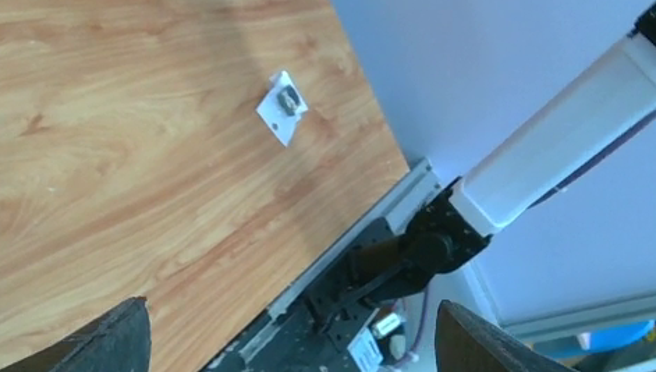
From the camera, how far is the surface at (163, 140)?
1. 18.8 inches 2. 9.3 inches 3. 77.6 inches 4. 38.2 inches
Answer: 1
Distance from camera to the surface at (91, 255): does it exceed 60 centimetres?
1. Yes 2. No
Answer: 2
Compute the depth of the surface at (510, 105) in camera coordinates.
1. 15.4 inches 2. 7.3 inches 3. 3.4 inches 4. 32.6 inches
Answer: 4
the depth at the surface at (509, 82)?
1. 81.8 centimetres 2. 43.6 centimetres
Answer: 1
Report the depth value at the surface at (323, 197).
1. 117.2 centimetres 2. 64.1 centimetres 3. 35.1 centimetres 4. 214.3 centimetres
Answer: 2
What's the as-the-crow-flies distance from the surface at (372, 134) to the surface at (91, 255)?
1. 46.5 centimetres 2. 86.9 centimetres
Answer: 1
